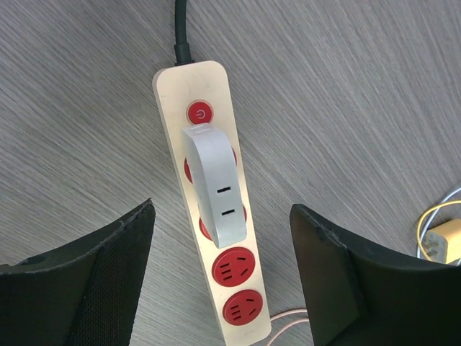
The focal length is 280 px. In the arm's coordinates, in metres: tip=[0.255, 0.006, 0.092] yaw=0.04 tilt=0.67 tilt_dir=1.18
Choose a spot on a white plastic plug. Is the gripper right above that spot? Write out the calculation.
White plastic plug: pixel (207, 145)
Spot straight below the gripper: (224, 209)
Gap right in the picture ≈ -0.009 m
Gap up in the picture ≈ 0.034 m
Picture right, in the arm's axes = (cos(yaw), sin(yaw)) = (cos(0.04), sin(0.04)) = (0.999, 0.040)
Picture up, in the arm's axes = (-sin(yaw), cos(yaw)) = (-0.040, 0.999)
Move = gap right * picture right + gap up * picture up = -0.009 * (0.999, 0.040) + 0.034 * (-0.040, 0.999) = (-0.010, 0.034) m
Target = tip + move = (0.255, 0.006) + (-0.010, 0.034) = (0.245, 0.040) m
Length of the move = sqrt((-0.010)^2 + 0.034^2) = 0.035 m
Lined up (within 0.02 m)? 0.035 >= 0.02, so no
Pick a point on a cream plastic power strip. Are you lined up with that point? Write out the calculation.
Cream plastic power strip: pixel (192, 93)
Spot straight below the gripper: (224, 209)
Gap right in the picture ≈ -0.005 m
Gap up in the picture ≈ 0.058 m
Picture right, in the arm's axes = (cos(yaw), sin(yaw)) = (cos(0.04), sin(0.04)) = (0.999, 0.040)
Picture up, in the arm's axes = (-sin(yaw), cos(yaw)) = (-0.040, 0.999)
Move = gap right * picture right + gap up * picture up = -0.005 * (0.999, 0.040) + 0.058 * (-0.040, 0.999) = (-0.007, 0.058) m
Target = tip + move = (0.255, 0.006) + (-0.007, 0.058) = (0.248, 0.064) m
Length of the move = sqrt((-0.007)^2 + 0.058^2) = 0.058 m
Lined up (within 0.02 m)? 0.058 >= 0.02, so no
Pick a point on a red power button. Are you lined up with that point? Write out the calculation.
Red power button: pixel (199, 111)
Spot straight below the gripper: (224, 209)
Gap right in the picture ≈ -0.001 m
Gap up in the picture ≈ 0.047 m
Picture right, in the arm's axes = (cos(yaw), sin(yaw)) = (cos(0.04), sin(0.04)) = (0.999, 0.040)
Picture up, in the arm's axes = (-sin(yaw), cos(yaw)) = (-0.040, 0.999)
Move = gap right * picture right + gap up * picture up = -0.001 * (0.999, 0.040) + 0.047 * (-0.040, 0.999) = (-0.003, 0.047) m
Target = tip + move = (0.255, 0.006) + (-0.003, 0.047) = (0.252, 0.053) m
Length of the move = sqrt((-0.003)^2 + 0.047^2) = 0.047 m
Lined up (within 0.02 m)? 0.047 >= 0.02, so no
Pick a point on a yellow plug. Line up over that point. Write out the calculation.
Yellow plug: pixel (442, 244)
Spot straight below the gripper: (224, 209)
Gap right in the picture ≈ 0.286 m
Gap up in the picture ≈ -0.107 m
Picture right, in the arm's axes = (cos(yaw), sin(yaw)) = (cos(0.04), sin(0.04)) = (0.999, 0.040)
Picture up, in the arm's axes = (-sin(yaw), cos(yaw)) = (-0.040, 0.999)
Move = gap right * picture right + gap up * picture up = 0.286 * (0.999, 0.040) + (-0.107) * (-0.040, 0.999) = (0.290, -0.095) m
Target = tip + move = (0.255, 0.006) + (0.290, -0.095) = (0.545, -0.089) m
Length of the move = sqrt(0.290^2 + (-0.095)^2) = 0.305 m
Lined up before moving (within 0.02 m)? 0.305 >= 0.02, so no
